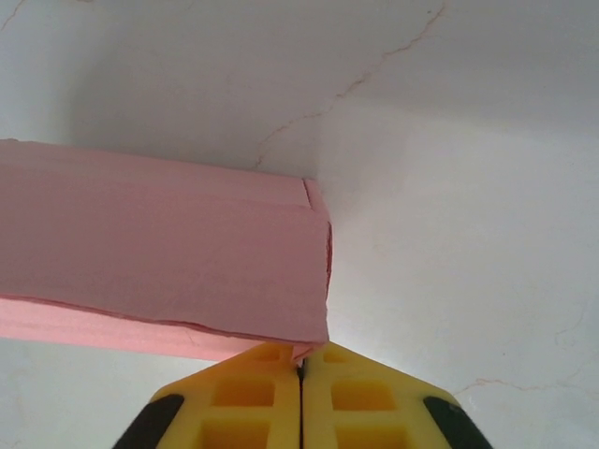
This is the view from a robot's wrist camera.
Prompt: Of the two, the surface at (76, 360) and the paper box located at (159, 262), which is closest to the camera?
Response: the paper box located at (159, 262)

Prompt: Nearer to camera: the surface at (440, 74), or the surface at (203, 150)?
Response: the surface at (440, 74)

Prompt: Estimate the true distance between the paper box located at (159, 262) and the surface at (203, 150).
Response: approx. 4.7 in

